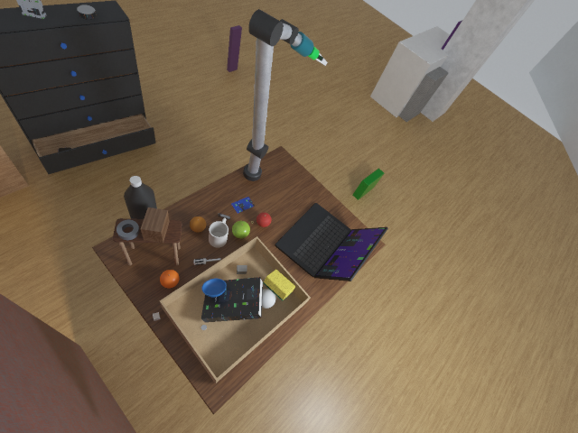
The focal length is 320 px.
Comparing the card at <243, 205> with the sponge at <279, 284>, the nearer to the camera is the sponge.
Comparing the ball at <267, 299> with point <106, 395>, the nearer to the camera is the ball at <267, 299>.
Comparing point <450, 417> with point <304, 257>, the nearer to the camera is point <304, 257>.
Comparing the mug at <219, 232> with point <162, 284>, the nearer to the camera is point <162, 284>.
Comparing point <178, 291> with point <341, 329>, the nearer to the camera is point <178, 291>.
